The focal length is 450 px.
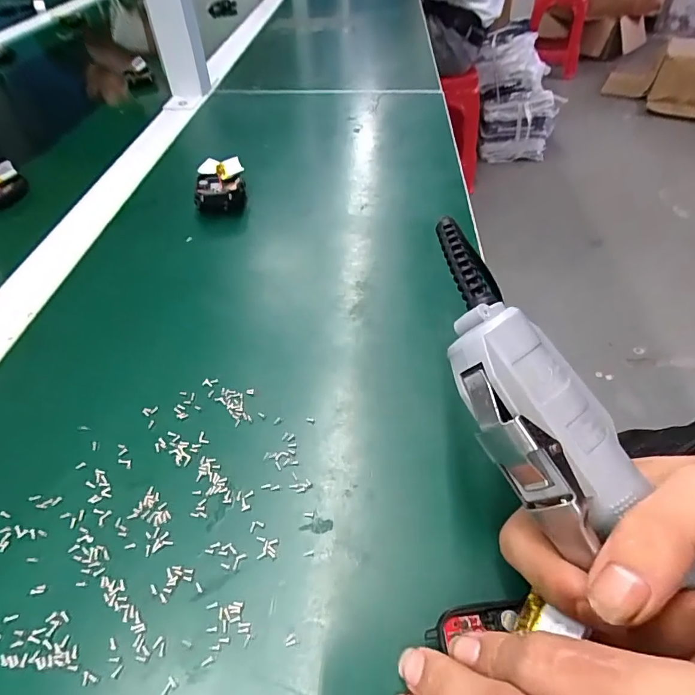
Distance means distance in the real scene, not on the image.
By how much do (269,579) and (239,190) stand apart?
0.984 feet

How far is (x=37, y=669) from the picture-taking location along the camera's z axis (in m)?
0.16

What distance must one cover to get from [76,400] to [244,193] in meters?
0.22

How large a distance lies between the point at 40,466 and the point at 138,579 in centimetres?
8.1

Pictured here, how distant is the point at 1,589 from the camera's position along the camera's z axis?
18.0 cm

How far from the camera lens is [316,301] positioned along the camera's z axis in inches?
11.86

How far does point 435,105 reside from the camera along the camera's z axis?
1.842 ft

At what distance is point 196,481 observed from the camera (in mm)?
211

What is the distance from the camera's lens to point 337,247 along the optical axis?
13.64 inches

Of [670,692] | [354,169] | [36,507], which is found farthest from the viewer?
[354,169]

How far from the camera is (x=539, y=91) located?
7.693 ft

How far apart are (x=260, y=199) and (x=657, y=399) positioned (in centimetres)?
128.5

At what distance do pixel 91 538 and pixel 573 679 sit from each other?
0.608 feet

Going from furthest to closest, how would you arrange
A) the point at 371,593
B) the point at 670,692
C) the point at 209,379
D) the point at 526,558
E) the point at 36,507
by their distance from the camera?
the point at 209,379
the point at 36,507
the point at 371,593
the point at 526,558
the point at 670,692

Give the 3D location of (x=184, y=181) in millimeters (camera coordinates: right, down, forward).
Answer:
(-158, -161, 434)

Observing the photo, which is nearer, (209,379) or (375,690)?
(375,690)

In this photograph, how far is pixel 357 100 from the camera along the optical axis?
0.59 m

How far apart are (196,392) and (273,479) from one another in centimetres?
7.0

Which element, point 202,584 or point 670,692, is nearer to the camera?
point 670,692

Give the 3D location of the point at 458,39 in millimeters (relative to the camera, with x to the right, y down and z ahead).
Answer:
(468, -1303, 1899)

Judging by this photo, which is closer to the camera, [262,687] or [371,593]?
[262,687]

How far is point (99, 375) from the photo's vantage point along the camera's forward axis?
263 millimetres

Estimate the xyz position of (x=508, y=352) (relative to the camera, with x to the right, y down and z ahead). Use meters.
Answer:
(0.056, 0.002, 0.155)
